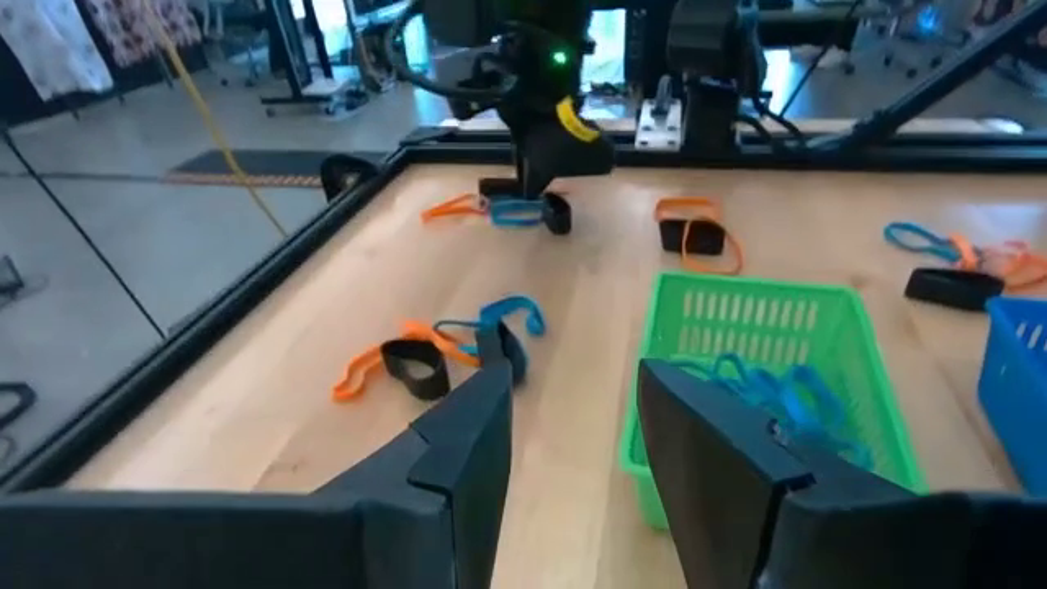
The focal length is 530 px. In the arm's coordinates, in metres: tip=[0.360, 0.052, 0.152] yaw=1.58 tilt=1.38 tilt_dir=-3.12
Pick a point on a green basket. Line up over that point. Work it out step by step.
Green basket: pixel (787, 324)
Where the gripper would land: below the picture
Offset right in the picture ≈ 0.137 m
Offset up in the picture ≈ 0.178 m
Picture right, in the arm's axes = (cos(yaw), sin(yaw)) = (cos(1.58), sin(1.58)) = (-0.009, 1.000)
Picture up, in the arm's axes = (-sin(yaw), cos(yaw)) = (-1.000, -0.009)
Move = offset right * picture right + offset up * picture up = 0.137 * (-0.009, 1.000) + 0.178 * (-1.000, -0.009) = (-0.179, 0.135) m
Goal = tip + move = (0.360, 0.052) + (-0.179, 0.135) = (0.181, 0.187) m
Length of the move = sqrt((-0.179)^2 + 0.135^2) = 0.224 m
Lined up before moving (within 0.02 m)? 0.224 >= 0.02, so no
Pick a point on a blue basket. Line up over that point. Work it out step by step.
Blue basket: pixel (1011, 383)
Where the gripper would land: below the picture
Offset right in the picture ≈ 0.219 m
Offset up in the picture ≈ 0.114 m
Picture right, in the arm's axes = (cos(yaw), sin(yaw)) = (cos(1.58), sin(1.58)) = (-0.009, 1.000)
Picture up, in the arm's axes = (-sin(yaw), cos(yaw)) = (-1.000, -0.009)
Move = offset right * picture right + offset up * picture up = 0.219 * (-0.009, 1.000) + 0.114 * (-1.000, -0.009) = (-0.116, 0.218) m
Goal = tip + move = (0.360, 0.052) + (-0.116, 0.218) = (0.244, 0.270) m
Length of the move = sqrt((-0.116)^2 + 0.218^2) = 0.247 m
Lined up before moving (within 0.02 m)? 0.247 >= 0.02, so no
